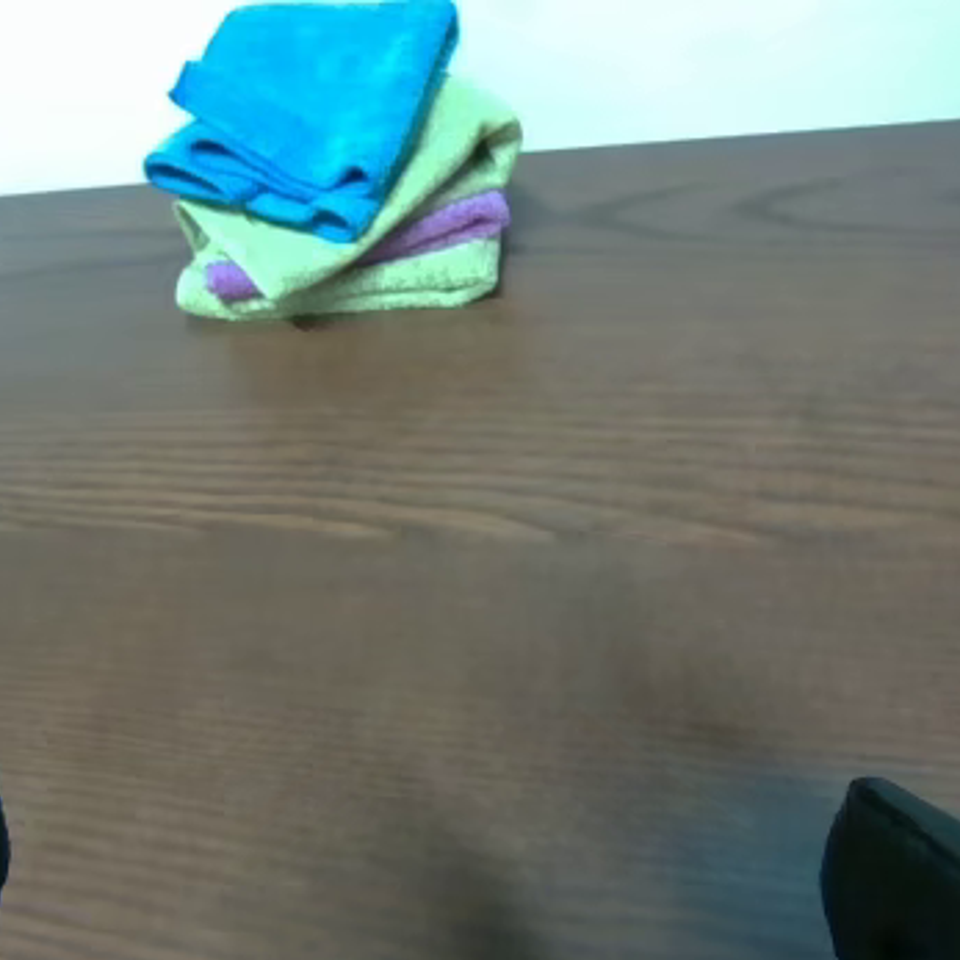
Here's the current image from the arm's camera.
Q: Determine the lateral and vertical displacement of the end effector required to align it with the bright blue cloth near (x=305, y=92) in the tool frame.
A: Shift 5.0 centimetres to the left and 5.8 centimetres up.
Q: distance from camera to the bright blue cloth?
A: Its depth is about 42.9 centimetres.
